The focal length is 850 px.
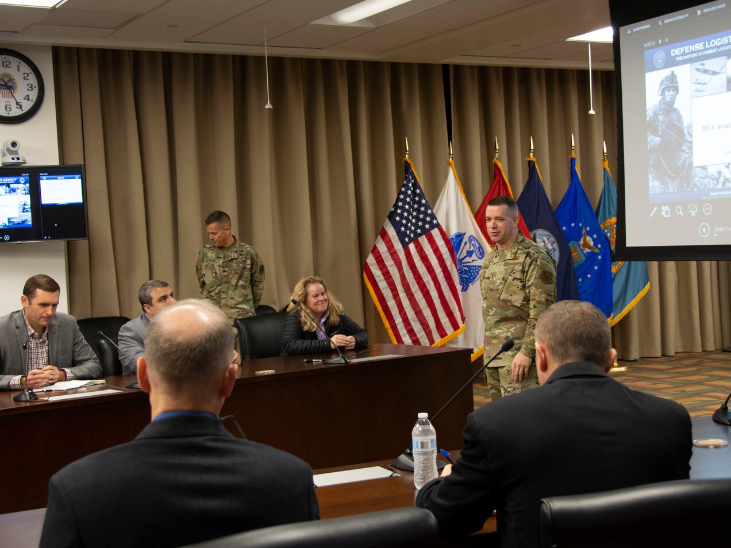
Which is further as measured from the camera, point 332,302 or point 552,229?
point 552,229

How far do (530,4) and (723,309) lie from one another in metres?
5.06

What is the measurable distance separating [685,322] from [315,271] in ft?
14.0

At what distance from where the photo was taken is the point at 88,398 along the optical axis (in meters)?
3.85

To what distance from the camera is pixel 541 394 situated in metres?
1.76

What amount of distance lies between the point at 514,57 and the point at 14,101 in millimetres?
4140

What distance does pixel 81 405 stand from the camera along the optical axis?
3.84 m

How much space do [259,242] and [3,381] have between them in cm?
289

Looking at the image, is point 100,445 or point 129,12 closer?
point 100,445

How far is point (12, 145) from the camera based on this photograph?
5762 millimetres

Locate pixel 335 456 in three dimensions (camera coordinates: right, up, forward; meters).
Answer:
(-0.16, -0.97, 4.49)

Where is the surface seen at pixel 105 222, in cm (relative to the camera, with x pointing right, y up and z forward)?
(-190, 38, 629)

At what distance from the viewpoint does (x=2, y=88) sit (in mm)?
5819

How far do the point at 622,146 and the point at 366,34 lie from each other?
273 centimetres

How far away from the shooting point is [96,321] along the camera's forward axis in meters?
5.95

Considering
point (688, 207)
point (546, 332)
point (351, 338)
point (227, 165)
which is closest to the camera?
point (546, 332)

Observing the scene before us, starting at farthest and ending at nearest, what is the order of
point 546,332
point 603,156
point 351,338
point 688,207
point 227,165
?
point 603,156 → point 227,165 → point 351,338 → point 688,207 → point 546,332

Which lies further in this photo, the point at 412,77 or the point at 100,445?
the point at 412,77

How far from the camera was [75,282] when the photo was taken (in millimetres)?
6197

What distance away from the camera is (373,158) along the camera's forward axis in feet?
24.9

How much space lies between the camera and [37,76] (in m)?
5.94

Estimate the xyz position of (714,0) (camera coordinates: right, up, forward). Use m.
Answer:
(1.50, 1.18, 3.63)

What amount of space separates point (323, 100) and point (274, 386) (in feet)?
11.7
